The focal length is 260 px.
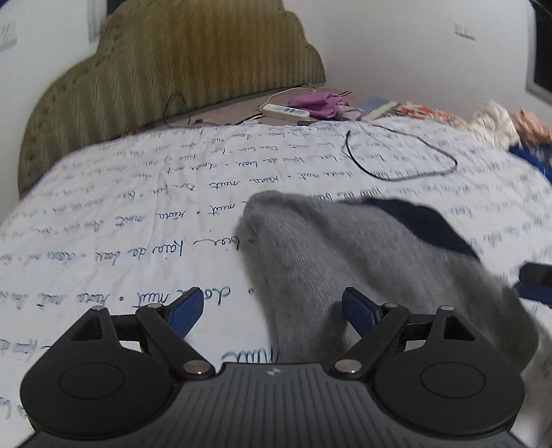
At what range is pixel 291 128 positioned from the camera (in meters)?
0.597

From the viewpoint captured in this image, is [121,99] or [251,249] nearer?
[251,249]

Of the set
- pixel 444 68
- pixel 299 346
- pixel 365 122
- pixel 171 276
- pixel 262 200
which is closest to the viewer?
pixel 299 346

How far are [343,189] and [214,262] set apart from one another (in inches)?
8.52

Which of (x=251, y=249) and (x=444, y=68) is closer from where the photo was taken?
(x=251, y=249)

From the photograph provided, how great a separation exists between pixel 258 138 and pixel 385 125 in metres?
0.400

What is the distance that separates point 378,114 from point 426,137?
0.549 metres

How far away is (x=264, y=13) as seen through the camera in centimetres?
105.2

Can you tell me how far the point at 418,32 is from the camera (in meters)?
1.274

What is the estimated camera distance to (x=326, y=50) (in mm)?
1774

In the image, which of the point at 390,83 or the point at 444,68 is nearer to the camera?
the point at 444,68

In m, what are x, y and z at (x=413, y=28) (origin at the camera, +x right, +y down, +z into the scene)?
(1.058, -1.506, 1.278)

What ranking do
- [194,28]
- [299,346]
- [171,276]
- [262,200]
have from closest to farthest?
1. [299,346]
2. [171,276]
3. [262,200]
4. [194,28]

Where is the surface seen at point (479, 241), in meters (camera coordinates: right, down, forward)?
(0.282, 0.017, 0.271)

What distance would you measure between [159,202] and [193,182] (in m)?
0.065

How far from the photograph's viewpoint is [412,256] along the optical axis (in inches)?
7.44

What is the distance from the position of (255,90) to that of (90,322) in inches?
56.51

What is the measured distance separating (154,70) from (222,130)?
0.514 m

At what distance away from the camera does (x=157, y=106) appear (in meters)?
0.837

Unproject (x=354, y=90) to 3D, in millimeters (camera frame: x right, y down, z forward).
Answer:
(671, -1143, 1846)

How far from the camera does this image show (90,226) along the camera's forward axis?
295mm

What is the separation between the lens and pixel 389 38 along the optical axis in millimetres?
1435

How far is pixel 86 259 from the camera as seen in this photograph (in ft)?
0.808
